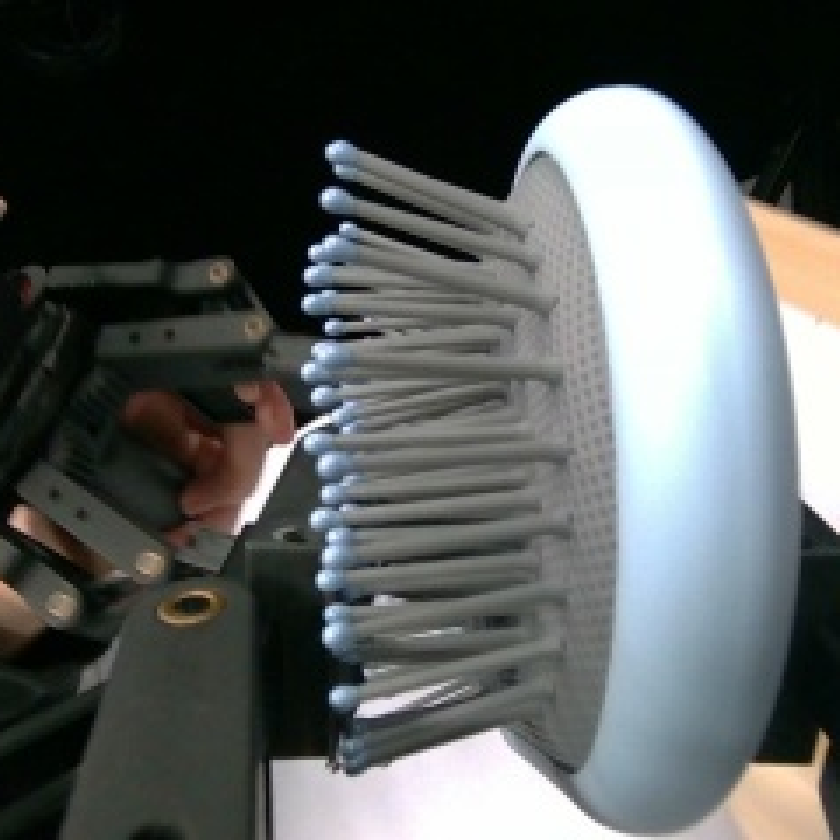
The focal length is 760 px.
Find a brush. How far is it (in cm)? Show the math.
Position in the image: (554, 449)
Opposite edges: (323, 486), (794, 445)
Apparent size = √((794 - 323)² + (486 - 445)²) = 473 px
True size ≈ 4.3 cm
Distance = focal length · true size / apparent size = 760 · 4.3 / 473 = 6.9 cm
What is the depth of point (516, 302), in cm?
8.0
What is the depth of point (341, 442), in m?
0.077
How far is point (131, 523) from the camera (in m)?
0.201
